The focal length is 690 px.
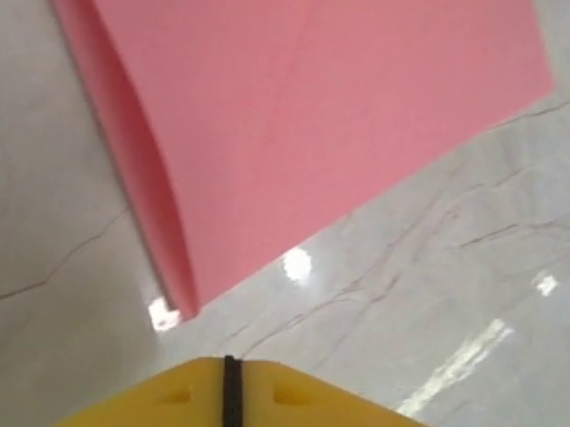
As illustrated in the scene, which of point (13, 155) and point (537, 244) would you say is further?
point (537, 244)

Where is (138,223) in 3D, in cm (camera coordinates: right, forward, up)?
(-2.2, 10.3, -0.1)

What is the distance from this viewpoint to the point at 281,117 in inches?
4.48

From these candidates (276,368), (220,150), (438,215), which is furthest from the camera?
(438,215)

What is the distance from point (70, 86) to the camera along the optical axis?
0.093 metres

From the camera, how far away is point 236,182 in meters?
0.111

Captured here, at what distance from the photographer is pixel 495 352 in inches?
6.11

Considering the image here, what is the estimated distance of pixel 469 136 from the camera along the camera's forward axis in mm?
139

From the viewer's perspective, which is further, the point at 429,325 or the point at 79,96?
the point at 429,325

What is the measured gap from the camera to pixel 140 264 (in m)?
0.104

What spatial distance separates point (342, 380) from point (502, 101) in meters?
0.065

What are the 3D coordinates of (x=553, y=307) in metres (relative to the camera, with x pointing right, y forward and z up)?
(0.061, 0.164, -0.021)

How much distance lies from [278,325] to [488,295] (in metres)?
0.053

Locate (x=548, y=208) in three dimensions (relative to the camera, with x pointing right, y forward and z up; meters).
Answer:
(0.058, 0.157, 0.002)

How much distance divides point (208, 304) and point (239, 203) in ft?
0.056

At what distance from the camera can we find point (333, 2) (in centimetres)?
11.6

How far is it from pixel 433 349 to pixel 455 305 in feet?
0.033

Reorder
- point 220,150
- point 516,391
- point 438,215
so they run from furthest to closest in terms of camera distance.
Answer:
point 516,391 > point 438,215 > point 220,150

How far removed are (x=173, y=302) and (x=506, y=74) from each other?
8.3 cm

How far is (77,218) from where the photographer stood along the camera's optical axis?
0.098m

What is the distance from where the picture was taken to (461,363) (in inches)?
5.87

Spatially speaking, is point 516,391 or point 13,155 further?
point 516,391
